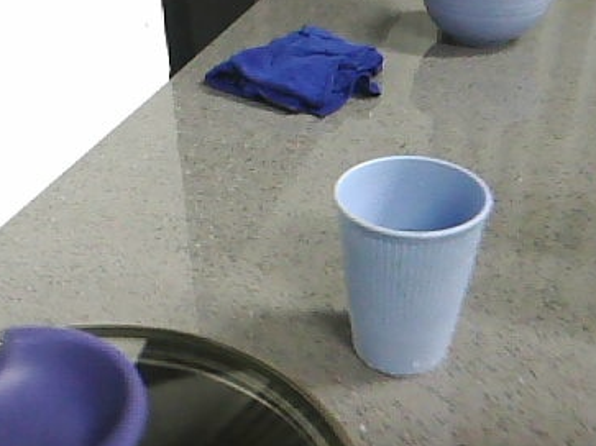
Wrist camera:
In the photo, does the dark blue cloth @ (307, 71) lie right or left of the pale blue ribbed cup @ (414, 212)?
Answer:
left
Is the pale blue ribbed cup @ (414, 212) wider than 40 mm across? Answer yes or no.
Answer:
yes
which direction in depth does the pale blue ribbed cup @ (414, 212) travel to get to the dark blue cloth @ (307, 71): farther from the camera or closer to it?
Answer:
farther
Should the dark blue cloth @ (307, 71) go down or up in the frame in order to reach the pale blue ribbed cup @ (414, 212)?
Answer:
down
